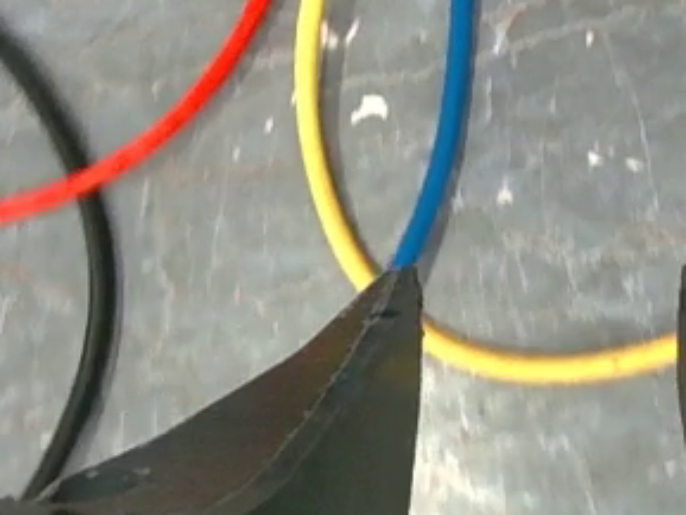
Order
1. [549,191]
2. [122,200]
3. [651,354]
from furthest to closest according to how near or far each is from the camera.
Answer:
[122,200], [549,191], [651,354]

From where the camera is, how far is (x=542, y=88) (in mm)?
271

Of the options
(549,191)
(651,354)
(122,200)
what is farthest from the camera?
(122,200)

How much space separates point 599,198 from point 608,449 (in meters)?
0.07

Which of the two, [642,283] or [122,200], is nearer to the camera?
[642,283]

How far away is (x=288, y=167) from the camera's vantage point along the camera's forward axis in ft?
0.98

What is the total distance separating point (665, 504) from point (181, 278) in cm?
14.9

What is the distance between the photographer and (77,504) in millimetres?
72

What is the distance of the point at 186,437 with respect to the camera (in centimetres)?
9.3

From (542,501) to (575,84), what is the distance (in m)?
0.11

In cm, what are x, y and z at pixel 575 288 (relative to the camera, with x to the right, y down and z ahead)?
(6.1, 0.8, 26.5)

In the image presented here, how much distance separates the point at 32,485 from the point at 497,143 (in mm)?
161

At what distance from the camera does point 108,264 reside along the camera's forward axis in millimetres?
316

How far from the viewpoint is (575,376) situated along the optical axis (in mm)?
257

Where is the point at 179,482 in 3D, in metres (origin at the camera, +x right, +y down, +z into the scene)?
(-0.011, 0.016, 0.080)

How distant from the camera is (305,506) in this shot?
82mm

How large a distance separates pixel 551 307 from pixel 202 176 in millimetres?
109

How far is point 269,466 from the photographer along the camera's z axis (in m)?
0.08

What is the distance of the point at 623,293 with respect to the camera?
0.26 metres

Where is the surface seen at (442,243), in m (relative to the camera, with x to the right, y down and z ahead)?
(0.028, -0.004, 0.280)

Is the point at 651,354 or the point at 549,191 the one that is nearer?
the point at 651,354

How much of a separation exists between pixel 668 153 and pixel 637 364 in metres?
0.06

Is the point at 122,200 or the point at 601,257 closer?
the point at 601,257
